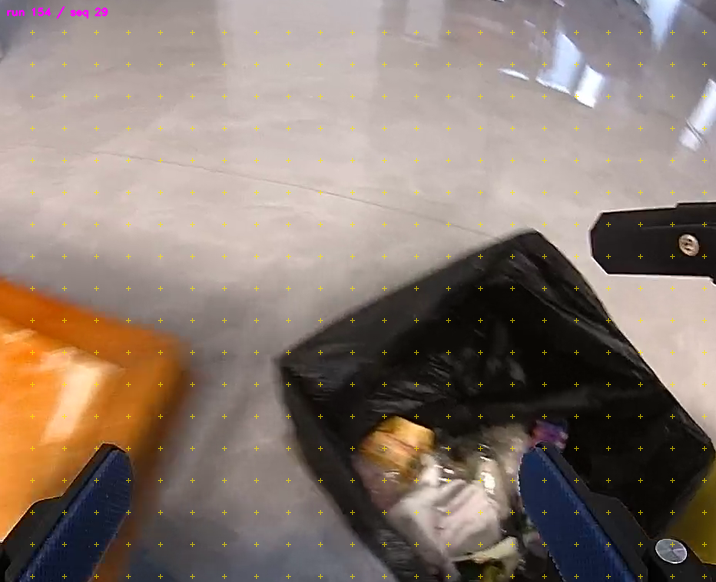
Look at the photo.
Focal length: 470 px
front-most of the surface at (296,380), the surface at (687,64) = surface at (296,380)
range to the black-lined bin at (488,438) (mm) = 499
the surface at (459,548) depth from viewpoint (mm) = 422
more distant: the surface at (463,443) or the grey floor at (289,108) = grey floor at (289,108)
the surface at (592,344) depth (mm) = 416
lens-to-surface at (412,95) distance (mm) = 1021
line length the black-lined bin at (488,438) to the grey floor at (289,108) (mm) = 783
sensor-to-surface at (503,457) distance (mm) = 487
